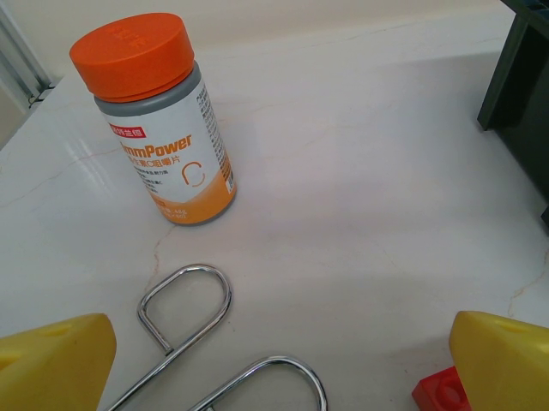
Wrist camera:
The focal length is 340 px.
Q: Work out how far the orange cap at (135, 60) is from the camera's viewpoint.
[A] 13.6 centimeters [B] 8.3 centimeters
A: A
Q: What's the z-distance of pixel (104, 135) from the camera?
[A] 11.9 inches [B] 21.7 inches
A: A
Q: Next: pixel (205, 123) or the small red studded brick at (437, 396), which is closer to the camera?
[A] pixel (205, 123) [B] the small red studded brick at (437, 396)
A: B
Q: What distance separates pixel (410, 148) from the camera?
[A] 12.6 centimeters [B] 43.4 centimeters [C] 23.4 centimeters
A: C
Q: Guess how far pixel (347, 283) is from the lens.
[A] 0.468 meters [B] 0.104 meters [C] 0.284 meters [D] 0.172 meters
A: D
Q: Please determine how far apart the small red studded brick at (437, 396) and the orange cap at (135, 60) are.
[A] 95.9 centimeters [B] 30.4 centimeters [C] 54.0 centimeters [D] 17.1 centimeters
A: D
